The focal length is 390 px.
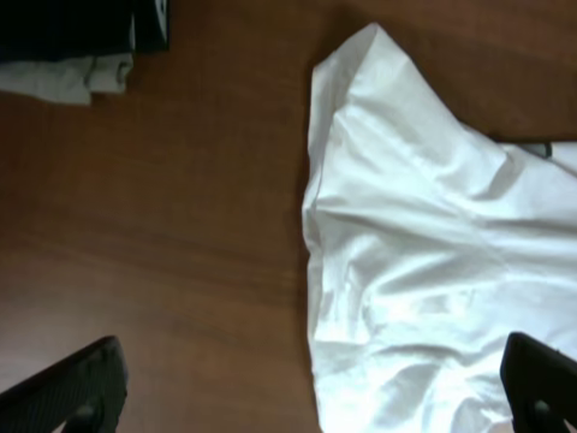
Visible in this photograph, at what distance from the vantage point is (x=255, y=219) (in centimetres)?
35.6

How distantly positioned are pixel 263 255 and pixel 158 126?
0.147 metres

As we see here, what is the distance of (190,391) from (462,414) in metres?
0.260

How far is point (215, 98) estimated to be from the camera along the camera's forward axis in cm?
35.0

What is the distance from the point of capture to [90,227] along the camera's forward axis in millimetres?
355

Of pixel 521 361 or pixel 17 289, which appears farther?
pixel 17 289

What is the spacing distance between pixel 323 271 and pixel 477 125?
198 millimetres

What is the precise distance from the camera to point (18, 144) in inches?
13.82

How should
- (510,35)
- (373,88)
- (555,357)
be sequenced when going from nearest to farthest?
(555,357) → (373,88) → (510,35)

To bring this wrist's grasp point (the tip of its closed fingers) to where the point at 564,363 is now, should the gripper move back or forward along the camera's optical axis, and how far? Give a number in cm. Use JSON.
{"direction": "back", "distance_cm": 2.4}

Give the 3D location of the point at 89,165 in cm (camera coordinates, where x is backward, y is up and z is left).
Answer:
(-35.2, 4.4, 17.2)

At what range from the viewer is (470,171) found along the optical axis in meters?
0.336

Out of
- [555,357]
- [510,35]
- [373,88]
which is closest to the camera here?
[555,357]

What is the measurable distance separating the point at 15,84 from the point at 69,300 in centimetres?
18.5

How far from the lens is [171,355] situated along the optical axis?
0.362 meters

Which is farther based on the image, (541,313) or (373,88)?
(541,313)

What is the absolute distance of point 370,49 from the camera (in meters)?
0.314

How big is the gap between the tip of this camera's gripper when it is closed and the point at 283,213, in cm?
26.3

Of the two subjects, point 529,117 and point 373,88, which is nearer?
point 373,88

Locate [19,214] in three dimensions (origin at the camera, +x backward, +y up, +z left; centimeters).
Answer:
(-35.4, 0.2, 23.2)

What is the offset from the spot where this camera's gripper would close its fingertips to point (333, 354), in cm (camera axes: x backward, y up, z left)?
(-26.7, -9.5, -3.6)

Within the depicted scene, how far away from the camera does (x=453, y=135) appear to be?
12.80 inches

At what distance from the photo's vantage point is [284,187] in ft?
1.163

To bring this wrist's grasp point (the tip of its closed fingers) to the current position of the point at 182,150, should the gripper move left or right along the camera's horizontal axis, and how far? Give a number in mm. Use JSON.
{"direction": "left", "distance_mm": 99}

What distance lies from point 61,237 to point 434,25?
15.13 inches

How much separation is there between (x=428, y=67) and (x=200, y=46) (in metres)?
0.206

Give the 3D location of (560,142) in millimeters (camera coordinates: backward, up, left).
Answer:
(-353, 71, -261)
